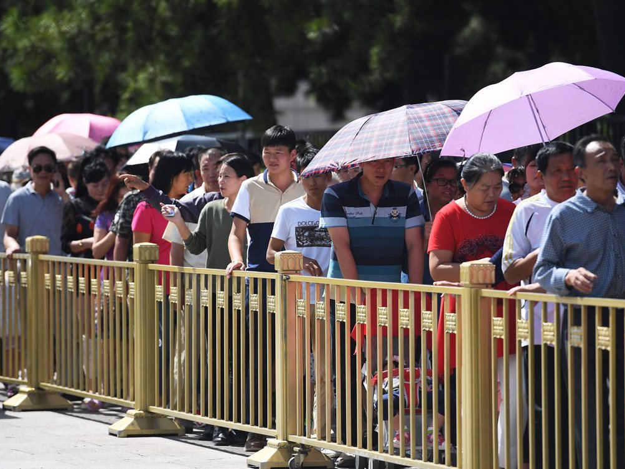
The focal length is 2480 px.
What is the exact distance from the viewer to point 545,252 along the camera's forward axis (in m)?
11.6

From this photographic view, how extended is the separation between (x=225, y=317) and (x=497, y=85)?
92.6 inches

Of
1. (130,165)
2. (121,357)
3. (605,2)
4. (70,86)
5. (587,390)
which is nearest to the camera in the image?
(587,390)

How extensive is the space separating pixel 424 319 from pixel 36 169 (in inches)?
405

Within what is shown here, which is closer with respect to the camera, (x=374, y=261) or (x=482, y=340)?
(x=482, y=340)

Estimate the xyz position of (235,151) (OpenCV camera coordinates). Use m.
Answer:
(-0.65, -0.70, 20.97)

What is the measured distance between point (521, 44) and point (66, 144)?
15679 mm

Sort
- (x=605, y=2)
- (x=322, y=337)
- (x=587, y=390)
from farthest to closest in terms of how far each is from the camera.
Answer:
(x=605, y=2), (x=322, y=337), (x=587, y=390)

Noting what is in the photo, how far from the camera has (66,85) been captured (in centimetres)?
4949

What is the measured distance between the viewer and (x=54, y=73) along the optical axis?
42151mm

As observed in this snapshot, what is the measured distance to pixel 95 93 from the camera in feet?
157

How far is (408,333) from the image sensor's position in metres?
13.3

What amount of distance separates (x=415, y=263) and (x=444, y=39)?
22705 millimetres

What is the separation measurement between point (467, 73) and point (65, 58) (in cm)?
748

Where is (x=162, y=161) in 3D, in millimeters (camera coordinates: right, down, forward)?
(-1185, -579, 19561)

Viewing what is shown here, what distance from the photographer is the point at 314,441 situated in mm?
14641

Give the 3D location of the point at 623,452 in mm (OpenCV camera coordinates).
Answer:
(1331, 933, 10627)

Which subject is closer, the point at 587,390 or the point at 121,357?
the point at 587,390

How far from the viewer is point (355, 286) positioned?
45.3 ft

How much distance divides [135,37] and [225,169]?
21.8m

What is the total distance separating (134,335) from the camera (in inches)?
702

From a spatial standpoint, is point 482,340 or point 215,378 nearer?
point 482,340

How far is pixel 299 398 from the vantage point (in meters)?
15.0
